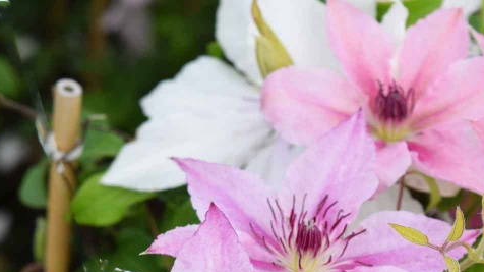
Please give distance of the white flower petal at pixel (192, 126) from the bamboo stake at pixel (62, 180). Approx. 6.4 cm
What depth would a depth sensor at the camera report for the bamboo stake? Approx. 60.0 cm
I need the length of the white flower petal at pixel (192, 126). Approx. 7.6 cm
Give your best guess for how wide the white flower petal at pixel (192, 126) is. Approx. 4.0 cm
